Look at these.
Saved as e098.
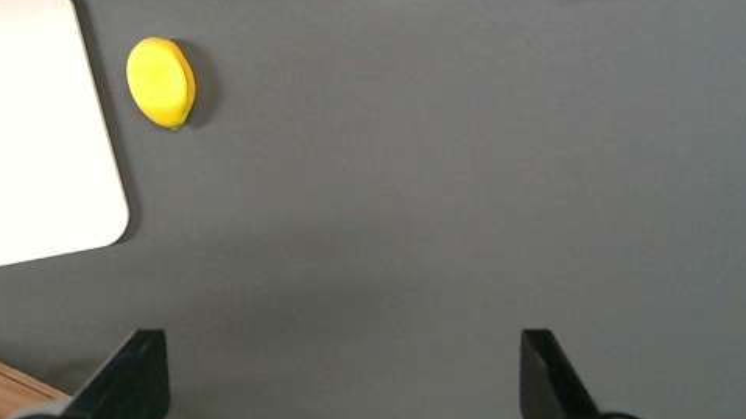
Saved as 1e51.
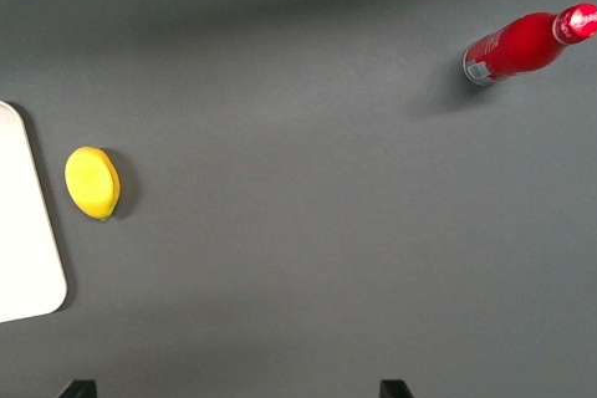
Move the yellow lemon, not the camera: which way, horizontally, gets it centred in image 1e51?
right
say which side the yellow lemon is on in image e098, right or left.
left
